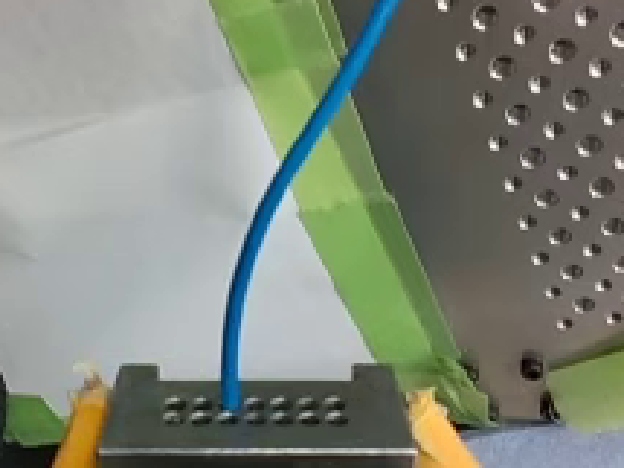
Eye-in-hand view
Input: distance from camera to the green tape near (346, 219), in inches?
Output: ~15.1 in
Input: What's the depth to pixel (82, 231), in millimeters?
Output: ~441 mm
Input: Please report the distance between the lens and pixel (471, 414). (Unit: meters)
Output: ~0.444 m
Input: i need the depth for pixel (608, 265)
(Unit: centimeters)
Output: ~36.9 cm
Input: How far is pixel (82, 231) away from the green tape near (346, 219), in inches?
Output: ~5.7 in
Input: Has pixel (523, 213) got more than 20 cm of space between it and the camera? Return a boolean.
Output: true
